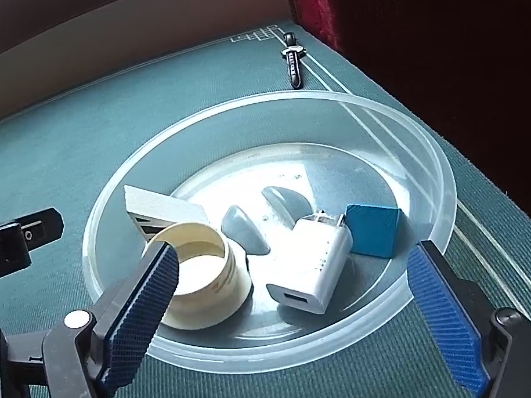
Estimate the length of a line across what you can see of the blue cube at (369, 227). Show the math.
Real size ≈ 2.9 cm
Opposite edges: (366, 256), (373, 205)
Size in pixels = √((373 − 366)² + (256 − 205)²) = 51 px
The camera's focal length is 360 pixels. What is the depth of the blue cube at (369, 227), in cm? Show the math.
Distance = focal length × real size / size in pixels = 360 × 2.9 / 51 = 20.5 cm
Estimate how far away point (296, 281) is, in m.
0.16
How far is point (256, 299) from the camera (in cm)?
18.2
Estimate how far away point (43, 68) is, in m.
0.58
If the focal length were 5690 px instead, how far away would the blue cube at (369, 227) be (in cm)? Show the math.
Distance = focal length × real size / size in pixels = 5690 × 2.9 / 51 = 323.5 cm
